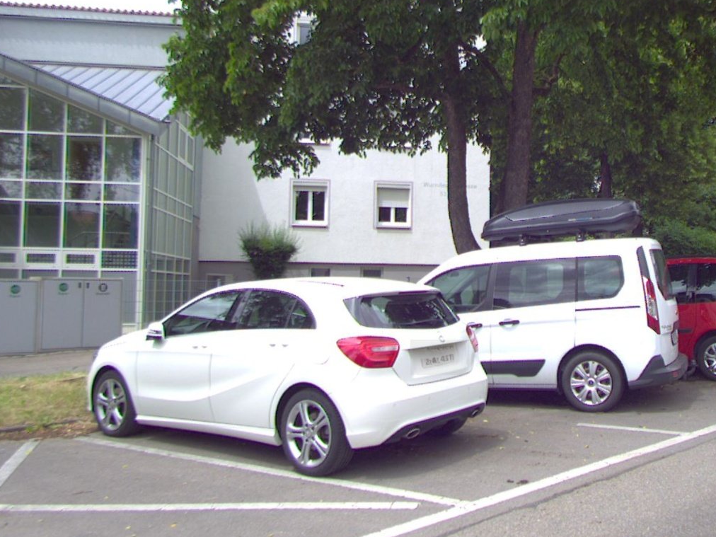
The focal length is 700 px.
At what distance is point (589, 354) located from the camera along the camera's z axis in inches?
281

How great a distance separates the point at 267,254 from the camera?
2180cm

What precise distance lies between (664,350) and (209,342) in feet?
14.6

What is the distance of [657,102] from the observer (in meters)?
14.2

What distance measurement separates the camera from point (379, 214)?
77.4 ft

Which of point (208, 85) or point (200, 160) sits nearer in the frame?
point (208, 85)

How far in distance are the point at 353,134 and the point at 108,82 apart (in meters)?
9.13

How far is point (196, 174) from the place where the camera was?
22811 mm

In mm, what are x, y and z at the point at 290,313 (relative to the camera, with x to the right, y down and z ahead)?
(-523, 346, 5809)

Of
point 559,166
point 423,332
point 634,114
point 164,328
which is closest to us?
point 423,332

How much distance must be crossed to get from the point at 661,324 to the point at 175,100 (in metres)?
8.31

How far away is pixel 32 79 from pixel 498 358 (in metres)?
14.3

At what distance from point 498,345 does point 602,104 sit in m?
10.2

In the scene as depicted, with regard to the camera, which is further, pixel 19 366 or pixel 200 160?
pixel 200 160

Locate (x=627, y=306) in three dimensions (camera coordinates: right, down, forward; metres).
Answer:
(2.80, 0.39, 7.00)

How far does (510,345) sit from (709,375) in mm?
3325

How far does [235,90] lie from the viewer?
423 inches

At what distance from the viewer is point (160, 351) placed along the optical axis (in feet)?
21.6

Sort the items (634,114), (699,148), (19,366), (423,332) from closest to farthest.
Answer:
(423,332)
(19,366)
(634,114)
(699,148)

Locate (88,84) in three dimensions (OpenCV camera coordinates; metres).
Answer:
(-7.30, -4.88, 20.32)

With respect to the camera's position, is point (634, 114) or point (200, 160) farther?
point (200, 160)

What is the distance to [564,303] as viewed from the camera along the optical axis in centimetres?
734

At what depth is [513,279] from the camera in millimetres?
7772
